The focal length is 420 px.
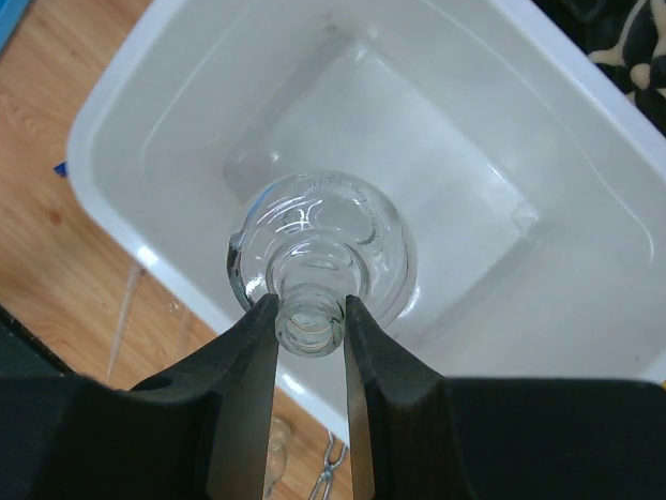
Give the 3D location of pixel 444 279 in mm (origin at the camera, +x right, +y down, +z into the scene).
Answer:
(108, 29, 403)

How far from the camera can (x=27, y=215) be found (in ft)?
1.365

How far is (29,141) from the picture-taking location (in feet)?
1.324

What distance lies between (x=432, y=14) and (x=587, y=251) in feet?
0.685

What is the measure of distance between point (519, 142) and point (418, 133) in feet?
0.339

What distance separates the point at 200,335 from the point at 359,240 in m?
0.312

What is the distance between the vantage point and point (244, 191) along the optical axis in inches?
15.74

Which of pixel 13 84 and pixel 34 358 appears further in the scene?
pixel 34 358

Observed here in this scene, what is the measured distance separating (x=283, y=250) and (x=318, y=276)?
0.058 feet

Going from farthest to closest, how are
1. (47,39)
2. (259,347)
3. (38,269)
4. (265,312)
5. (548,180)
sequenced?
(38,269), (47,39), (548,180), (265,312), (259,347)

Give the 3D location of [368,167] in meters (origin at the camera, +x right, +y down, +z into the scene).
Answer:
(0.033, -0.077, 0.389)

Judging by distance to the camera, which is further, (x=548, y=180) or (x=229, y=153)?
(x=229, y=153)

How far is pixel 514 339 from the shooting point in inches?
13.17

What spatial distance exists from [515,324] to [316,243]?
25.4cm

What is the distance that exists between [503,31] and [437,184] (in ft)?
0.603

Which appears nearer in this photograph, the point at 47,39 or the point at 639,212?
the point at 639,212

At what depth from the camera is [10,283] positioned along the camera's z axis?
429mm

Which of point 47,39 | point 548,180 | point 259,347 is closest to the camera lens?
point 259,347

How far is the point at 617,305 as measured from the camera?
0.869ft

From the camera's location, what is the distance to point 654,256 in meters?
0.256

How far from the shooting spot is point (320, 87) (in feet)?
1.248

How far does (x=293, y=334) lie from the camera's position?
14.1 centimetres

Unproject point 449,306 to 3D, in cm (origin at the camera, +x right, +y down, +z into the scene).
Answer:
(11.3, 5.5, 40.7)
